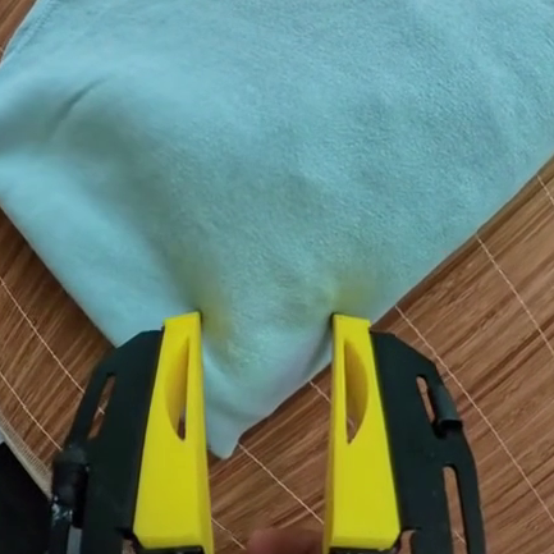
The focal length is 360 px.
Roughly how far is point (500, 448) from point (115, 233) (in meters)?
0.26

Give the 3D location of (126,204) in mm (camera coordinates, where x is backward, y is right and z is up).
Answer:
(-159, -70, 36)

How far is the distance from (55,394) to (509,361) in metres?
0.32

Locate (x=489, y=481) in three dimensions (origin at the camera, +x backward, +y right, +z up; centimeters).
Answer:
(-19.2, 14.8, -13.5)

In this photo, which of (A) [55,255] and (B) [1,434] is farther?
(B) [1,434]

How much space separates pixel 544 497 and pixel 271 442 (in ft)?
0.69

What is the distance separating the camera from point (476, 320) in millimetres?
188

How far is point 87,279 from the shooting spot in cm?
16.8

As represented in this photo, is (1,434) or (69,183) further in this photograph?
(1,434)

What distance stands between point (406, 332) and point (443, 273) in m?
0.04

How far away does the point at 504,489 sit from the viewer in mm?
190

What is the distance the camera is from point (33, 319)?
9.20 inches

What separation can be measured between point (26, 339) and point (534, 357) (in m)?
0.36

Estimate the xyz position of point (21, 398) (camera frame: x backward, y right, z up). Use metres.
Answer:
(-0.244, -0.218, -0.094)

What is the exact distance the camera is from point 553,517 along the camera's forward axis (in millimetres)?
183

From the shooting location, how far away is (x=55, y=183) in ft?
0.55

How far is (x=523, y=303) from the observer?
0.18 m

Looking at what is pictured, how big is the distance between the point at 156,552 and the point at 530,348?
0.22 m

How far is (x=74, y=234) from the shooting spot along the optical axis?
0.17 meters

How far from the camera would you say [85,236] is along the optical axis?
0.17 m
